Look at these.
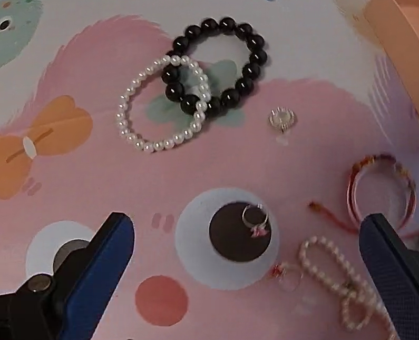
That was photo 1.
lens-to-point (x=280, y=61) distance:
25.7 centimeters
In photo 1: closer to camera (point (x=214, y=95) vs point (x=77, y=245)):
Point (x=77, y=245)
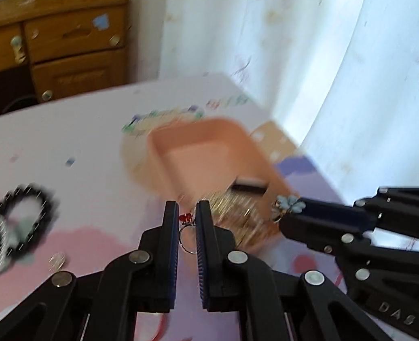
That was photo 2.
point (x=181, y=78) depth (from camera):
45.8 centimeters
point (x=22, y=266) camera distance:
19.3 centimeters
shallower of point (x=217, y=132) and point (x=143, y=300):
Point (x=143, y=300)
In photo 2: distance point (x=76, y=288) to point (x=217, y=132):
30.1 centimeters
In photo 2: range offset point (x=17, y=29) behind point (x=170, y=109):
8.7 centimeters
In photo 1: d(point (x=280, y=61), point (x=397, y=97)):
11.3 centimeters
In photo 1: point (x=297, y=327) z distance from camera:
19.4 centimeters
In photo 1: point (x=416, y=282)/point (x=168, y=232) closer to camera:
Point (x=416, y=282)
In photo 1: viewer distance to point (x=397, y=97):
25.1 centimeters
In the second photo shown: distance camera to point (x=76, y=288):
6.4 centimeters
